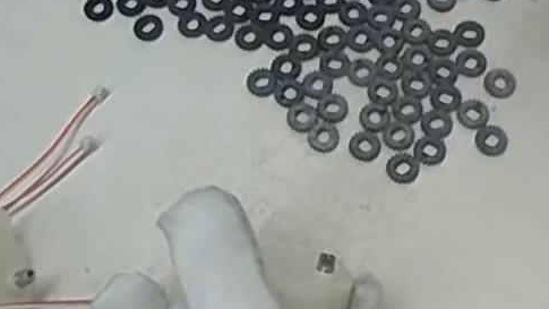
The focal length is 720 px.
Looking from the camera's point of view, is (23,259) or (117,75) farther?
(117,75)

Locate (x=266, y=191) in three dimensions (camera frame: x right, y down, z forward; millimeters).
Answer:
(-3, 12, 242)

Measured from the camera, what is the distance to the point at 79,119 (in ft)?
0.829

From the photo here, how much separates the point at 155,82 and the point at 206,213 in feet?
0.272

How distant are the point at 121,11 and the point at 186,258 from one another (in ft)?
0.394

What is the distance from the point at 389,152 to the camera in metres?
0.240

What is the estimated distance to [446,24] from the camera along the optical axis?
0.256 meters

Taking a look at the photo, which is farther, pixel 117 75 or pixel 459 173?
pixel 117 75

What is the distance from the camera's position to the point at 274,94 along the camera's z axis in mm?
252

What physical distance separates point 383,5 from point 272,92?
0.172 ft

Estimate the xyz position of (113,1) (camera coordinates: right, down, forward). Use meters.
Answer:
(-0.060, -0.057, 0.272)

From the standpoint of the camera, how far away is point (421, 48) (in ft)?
0.832

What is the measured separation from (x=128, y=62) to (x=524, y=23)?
0.468 ft

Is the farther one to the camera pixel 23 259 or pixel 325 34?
pixel 325 34

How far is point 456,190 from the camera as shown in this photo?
0.234 metres

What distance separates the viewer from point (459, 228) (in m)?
0.230

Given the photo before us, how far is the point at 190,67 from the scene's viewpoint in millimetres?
259

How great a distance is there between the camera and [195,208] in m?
0.193

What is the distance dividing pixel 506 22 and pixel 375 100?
0.185 feet

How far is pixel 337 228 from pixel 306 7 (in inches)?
3.29

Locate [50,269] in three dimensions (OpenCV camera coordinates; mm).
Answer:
(-72, 37, 238)
